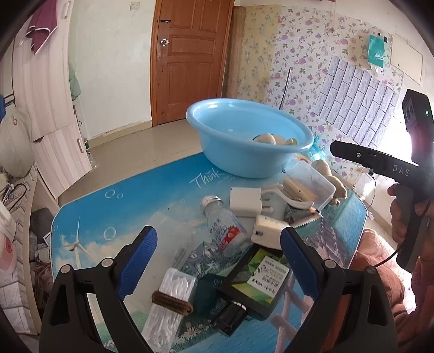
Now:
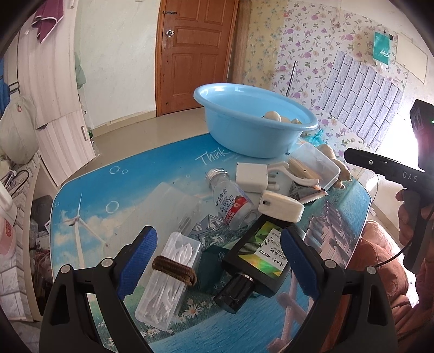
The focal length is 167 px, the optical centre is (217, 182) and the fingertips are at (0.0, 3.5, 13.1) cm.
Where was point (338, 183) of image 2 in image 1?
[334, 200]
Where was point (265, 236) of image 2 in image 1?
[258, 264]
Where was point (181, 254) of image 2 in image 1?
[177, 287]
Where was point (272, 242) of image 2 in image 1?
[264, 270]
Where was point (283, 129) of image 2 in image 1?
[277, 152]
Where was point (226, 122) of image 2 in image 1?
[219, 144]
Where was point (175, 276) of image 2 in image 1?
[173, 310]
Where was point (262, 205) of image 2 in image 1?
[255, 235]
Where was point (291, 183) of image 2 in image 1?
[286, 206]
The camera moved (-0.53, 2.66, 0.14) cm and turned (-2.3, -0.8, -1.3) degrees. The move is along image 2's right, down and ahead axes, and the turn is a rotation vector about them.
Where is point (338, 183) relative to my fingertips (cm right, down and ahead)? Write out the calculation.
In image 1: (334, 200)
Lens distortion: too large to triangulate
Depth ~ 25.0 cm
Right of the camera ~ 22.3 cm
Down from the camera ~ 0.2 cm
From the fingertips = (right, down, depth) - fingertips = (22.3, 0.2, 25.0) - (0.0, 3.5, 13.1) = (22.3, -3.3, 11.9) cm
Between the fingers? no
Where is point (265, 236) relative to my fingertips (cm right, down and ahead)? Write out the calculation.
In image 1: (258, 264)
Lens distortion: too large to triangulate
Depth ~ 16.0 cm
Right of the camera ~ 4.9 cm
Down from the camera ~ 5.5 cm
From the fingertips = (right, down, depth) - fingertips = (4.9, 5.5, 16.0) - (0.0, 3.5, 13.1) = (4.9, 2.0, 2.9) cm
Between the fingers? no
